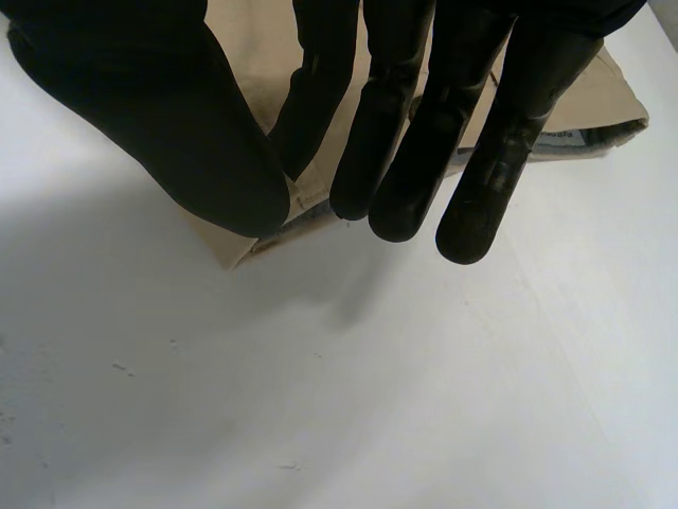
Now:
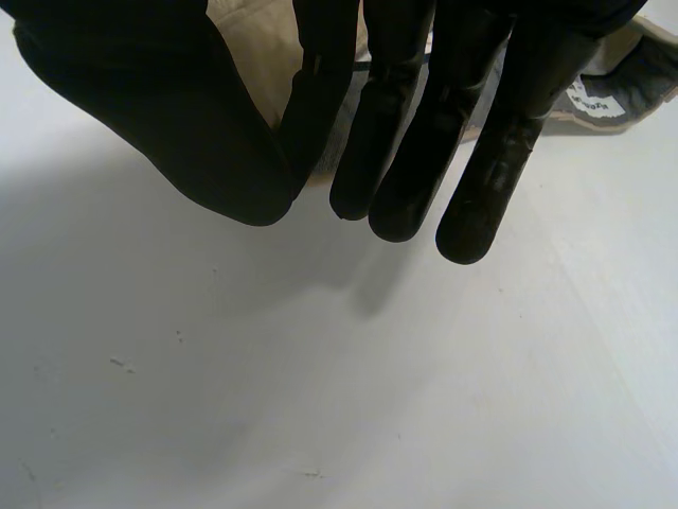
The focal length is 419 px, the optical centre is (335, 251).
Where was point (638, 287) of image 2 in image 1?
[600, 303]
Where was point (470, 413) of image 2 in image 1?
[438, 417]
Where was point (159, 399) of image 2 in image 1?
[154, 402]
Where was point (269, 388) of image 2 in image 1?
[254, 393]
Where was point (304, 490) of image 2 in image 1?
[283, 485]
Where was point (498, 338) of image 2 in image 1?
[466, 350]
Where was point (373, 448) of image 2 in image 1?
[347, 448]
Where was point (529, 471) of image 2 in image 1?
[491, 471]
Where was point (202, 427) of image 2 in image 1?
[193, 428]
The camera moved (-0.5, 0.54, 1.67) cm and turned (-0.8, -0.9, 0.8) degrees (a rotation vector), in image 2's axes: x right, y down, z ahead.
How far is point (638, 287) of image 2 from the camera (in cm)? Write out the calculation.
Same point in image 1: (600, 303)
Lens distortion: small
Without the rotation = (600, 303) rotated by (0.8, 0.9, -0.8) degrees = (610, 294)
Disparity in x = 610 - 638 = -28 px
Pixels from centre = 610 - 335 = 275 px
Depth = (focal length * move right - pixels from centre * move ahead) / disparity = (419 * (-0.5) - 275 * 1.67) / (-28) = (-209.5 - 459.25) / (-28) = -668.75 / (-28) = 23.9 cm
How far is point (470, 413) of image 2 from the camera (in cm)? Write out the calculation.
Same point in image 1: (438, 417)
Lens distortion: small
Without the rotation = (438, 417) rotated by (0.8, 0.9, -0.8) degrees = (447, 409)
Disparity in x = 447 - 470 = -23 px
Pixels from centre = 447 - 335 = 112 px
Depth = (focal length * move right - pixels from centre * move ahead) / disparity = (419 * (-0.5) - 112 * 1.67) / (-23) = (-209.5 - 187.04) / (-23) = -396.54 / (-23) = 17.2 cm
